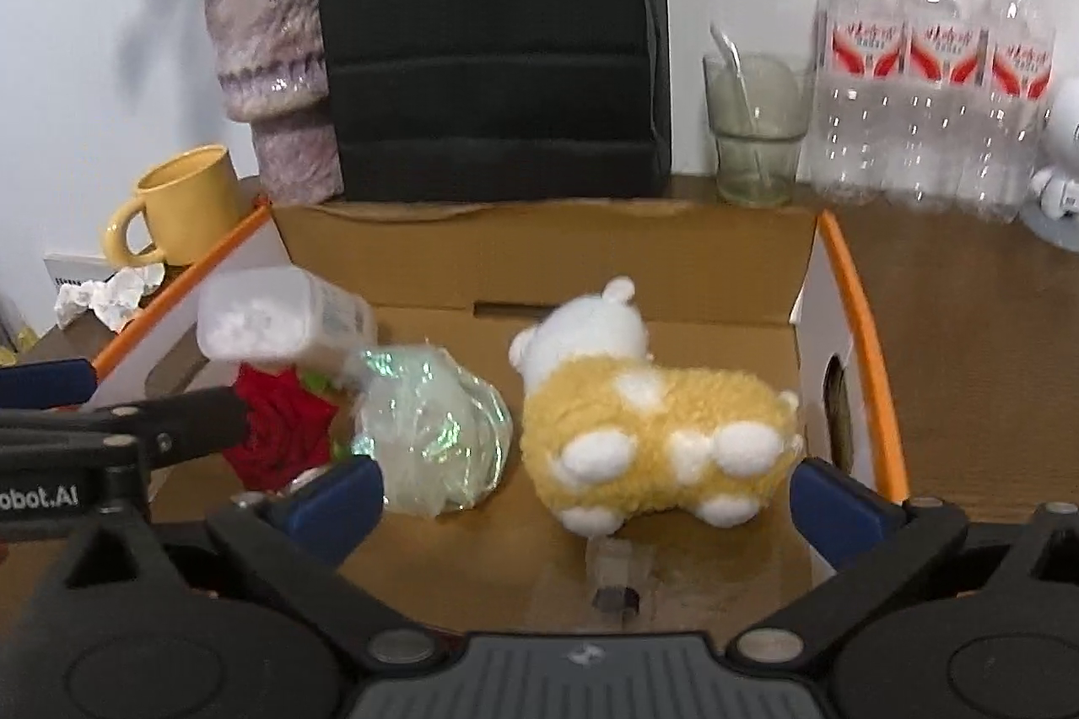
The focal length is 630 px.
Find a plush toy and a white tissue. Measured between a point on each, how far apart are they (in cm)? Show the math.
Plush toy: pixel (622, 437), depth ~ 21.0 cm
White tissue: pixel (115, 296), depth ~ 40.9 cm
Difference across the image ~ 40.4 cm
Depth difference = 40.9 - 21.0 = 19.9 cm
Distance = sqrt(difference across the image**2 + depth difference**2) = sqrt(40.4**2 + 19.9**2) = 45.0 cm
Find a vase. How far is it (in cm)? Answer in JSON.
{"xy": [261, 3], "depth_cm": 41.5}
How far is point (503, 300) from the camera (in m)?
0.37
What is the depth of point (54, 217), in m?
0.85
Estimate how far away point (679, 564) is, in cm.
22.7
